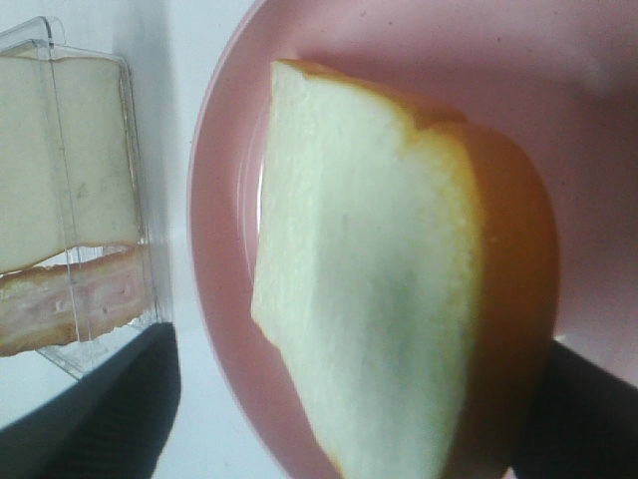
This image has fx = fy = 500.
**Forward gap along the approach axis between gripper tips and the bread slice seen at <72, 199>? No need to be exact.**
0.15 metres

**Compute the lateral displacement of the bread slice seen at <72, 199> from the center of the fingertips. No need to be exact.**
0.13 metres to the left

